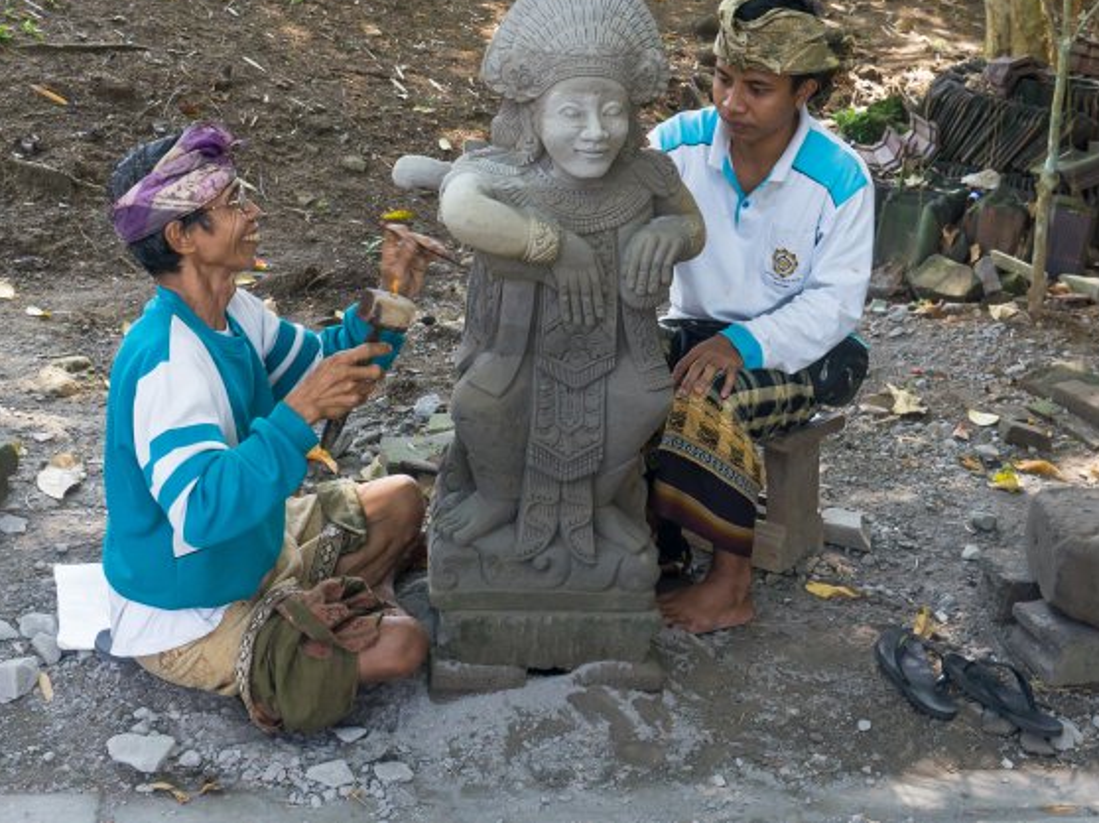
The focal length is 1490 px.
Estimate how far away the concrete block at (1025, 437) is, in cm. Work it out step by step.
Endpoints: (998, 429), (1052, 443)
Real size ≈ 19.6 cm
Size in pixels = sqrt((1052 - 998)^2 + (443 - 429)^2) = 56 px
Distance from the camera = focal length * real size / size in pixels = 1490 * 19.6 / 56 = 521.5 cm
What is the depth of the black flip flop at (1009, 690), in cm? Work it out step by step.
Endpoints: (942, 655), (1062, 731)
Real size ≈ 35.4 cm
Size in pixels = sqrt((1062 - 942)^2 + (731 - 655)^2) = 142 px
Distance from the camera = focal length * real size / size in pixels = 1490 * 35.4 / 142 = 371.5 cm
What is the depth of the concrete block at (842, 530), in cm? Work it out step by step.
Endpoints: (822, 530), (870, 530)
Real size ≈ 14.3 cm
Size in pixels = 870 - 822 = 48 px
Distance from the camera = focal length * real size / size in pixels = 1490 * 14.3 / 48 = 443.9 cm
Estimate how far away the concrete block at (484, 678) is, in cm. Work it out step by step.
Endpoints: (427, 675), (525, 684)
Real size ≈ 23.6 cm
Size in pixels = sqrt((525 - 427)^2 + (684 - 675)^2) = 98 px
Distance from the camera = focal length * real size / size in pixels = 1490 * 23.6 / 98 = 358.8 cm
